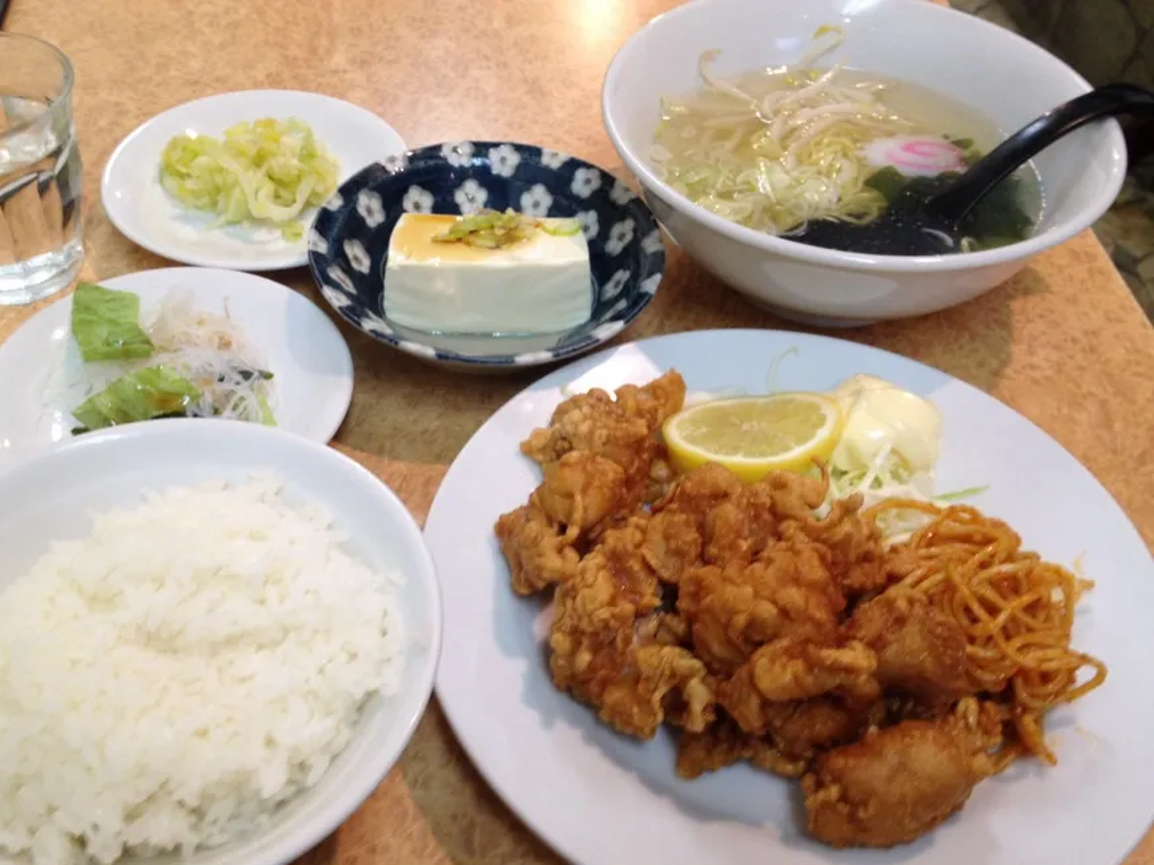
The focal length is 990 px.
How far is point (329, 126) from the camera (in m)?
0.41
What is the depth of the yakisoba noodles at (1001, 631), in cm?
27.0
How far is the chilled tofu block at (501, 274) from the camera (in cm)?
35.2
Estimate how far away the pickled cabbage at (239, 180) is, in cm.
40.3
